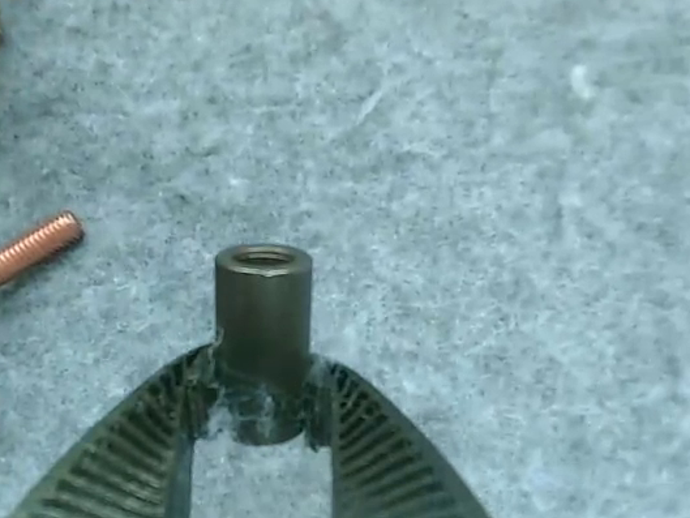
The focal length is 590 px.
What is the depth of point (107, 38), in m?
0.175
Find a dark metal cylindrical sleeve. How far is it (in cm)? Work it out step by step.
Position in the image: (264, 281)
Opposite edges: (217, 344), (309, 344)
Size in the image = 309 − 217 = 92 px
Physical size ≈ 1.8 cm
Depth = focal length × physical size ÷ size in the image = 590 × 1.8 ÷ 92 = 11.5 cm
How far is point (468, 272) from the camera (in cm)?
15.2
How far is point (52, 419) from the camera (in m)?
0.167
